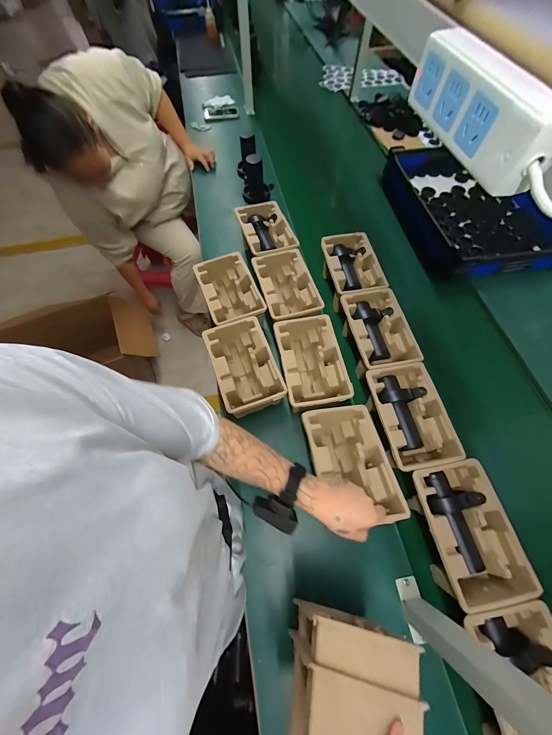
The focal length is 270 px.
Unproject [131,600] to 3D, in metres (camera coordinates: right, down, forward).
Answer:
(-0.101, 0.161, 0.186)

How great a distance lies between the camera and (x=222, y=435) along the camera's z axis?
1.232ft

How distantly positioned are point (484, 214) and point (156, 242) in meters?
1.29

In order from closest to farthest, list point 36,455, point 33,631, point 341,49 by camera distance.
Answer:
point 33,631 → point 36,455 → point 341,49

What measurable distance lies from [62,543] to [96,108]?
3.618ft

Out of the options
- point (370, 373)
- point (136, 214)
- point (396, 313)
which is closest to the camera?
point (370, 373)

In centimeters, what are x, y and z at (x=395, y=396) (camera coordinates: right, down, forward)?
(27.5, 6.5, 62.3)

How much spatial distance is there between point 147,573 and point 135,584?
0.01 metres

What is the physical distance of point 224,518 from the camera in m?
0.41

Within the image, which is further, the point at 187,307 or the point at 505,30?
the point at 187,307

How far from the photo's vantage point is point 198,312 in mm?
1451

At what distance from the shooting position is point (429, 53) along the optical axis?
0.789ft

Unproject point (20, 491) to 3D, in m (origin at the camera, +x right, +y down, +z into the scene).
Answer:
(-0.145, 0.070, 0.150)

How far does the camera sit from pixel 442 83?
0.23 metres

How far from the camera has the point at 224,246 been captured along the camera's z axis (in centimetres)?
122.6

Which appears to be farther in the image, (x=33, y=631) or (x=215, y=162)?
(x=215, y=162)

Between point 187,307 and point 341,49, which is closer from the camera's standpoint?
point 187,307

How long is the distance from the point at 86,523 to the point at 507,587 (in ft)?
2.25

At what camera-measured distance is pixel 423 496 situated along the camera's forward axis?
532mm

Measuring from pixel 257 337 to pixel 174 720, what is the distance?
580 millimetres

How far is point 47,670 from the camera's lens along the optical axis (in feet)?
0.44

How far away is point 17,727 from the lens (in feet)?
0.41

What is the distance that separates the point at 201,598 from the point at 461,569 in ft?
1.54
